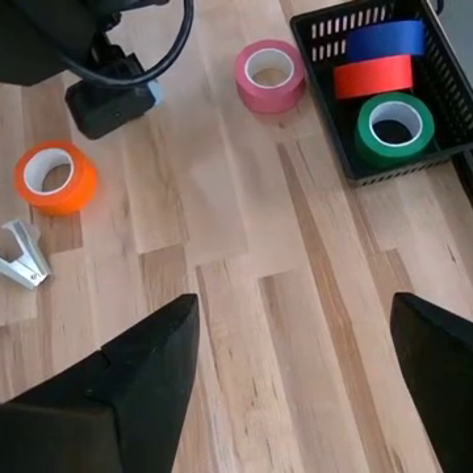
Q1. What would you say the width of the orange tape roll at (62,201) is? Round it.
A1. 7 cm

